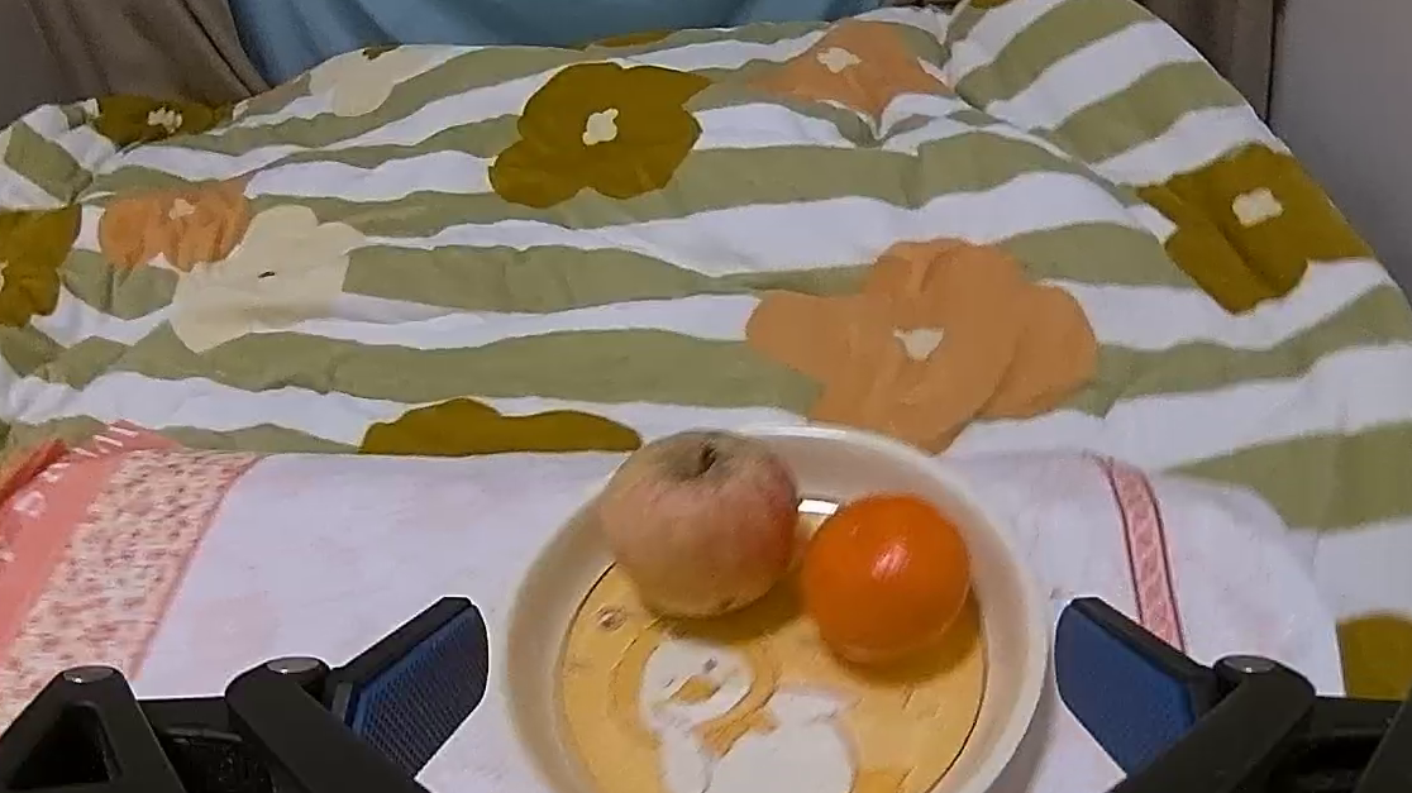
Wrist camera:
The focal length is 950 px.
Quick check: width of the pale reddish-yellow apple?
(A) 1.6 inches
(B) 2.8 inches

(B)

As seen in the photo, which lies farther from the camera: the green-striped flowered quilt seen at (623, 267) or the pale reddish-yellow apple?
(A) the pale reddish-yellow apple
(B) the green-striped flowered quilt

(B)

